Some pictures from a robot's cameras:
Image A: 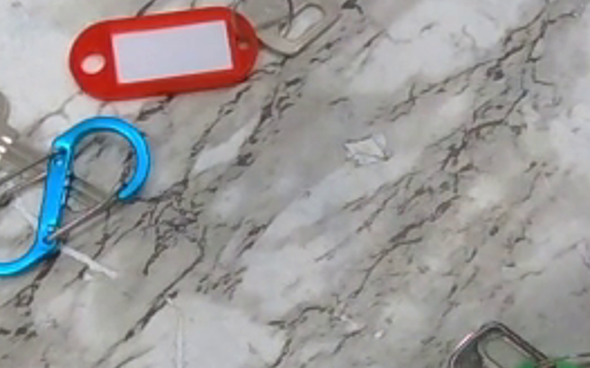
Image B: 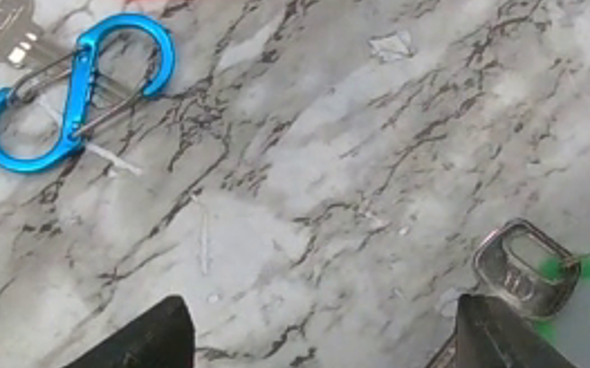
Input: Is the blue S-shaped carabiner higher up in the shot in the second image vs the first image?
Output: yes
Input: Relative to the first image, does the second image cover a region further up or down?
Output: down
